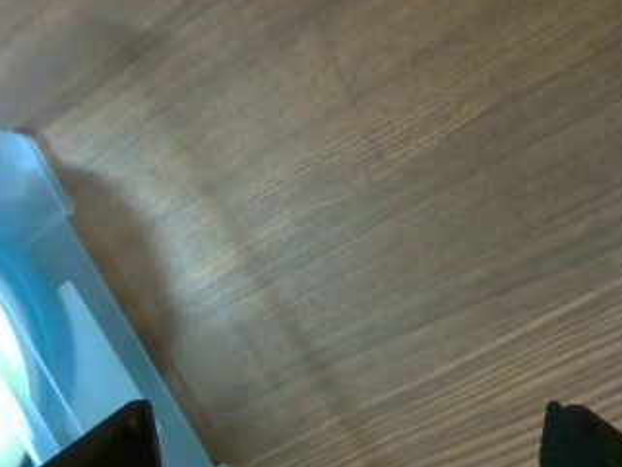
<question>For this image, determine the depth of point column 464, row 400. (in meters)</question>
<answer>0.386m</answer>
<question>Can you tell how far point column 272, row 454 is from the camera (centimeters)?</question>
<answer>43.3cm</answer>
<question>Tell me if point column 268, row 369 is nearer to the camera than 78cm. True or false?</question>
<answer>true</answer>
